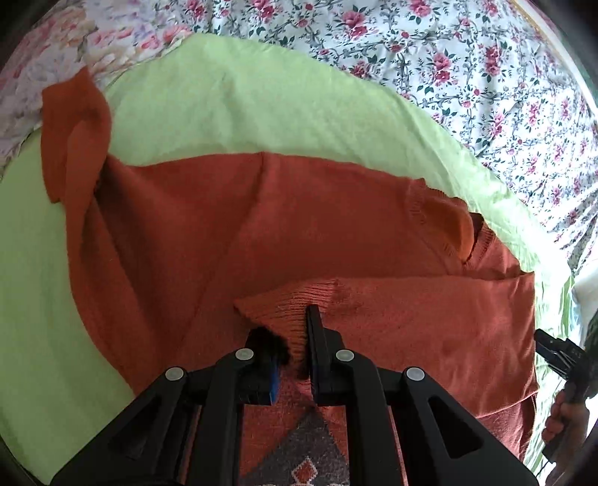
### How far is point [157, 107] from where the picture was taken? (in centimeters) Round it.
18 centimeters.

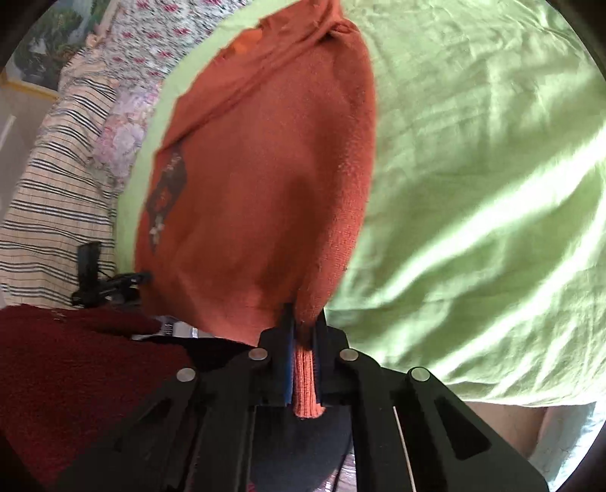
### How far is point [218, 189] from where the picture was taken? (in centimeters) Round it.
24 centimeters.

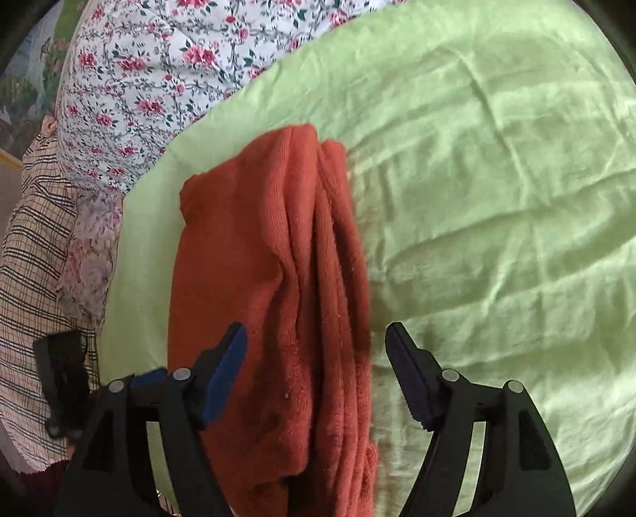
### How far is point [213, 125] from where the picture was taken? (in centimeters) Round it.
33 centimeters.

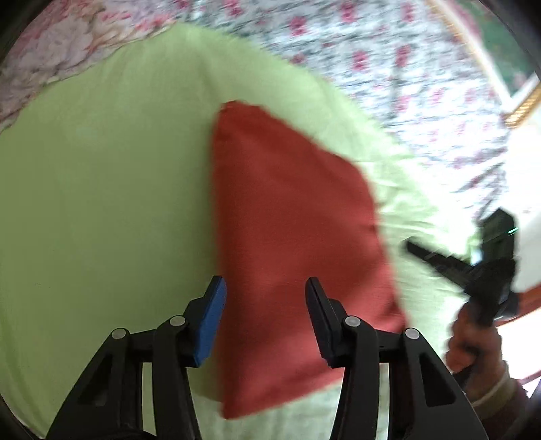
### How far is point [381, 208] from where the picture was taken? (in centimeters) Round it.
33 centimeters.

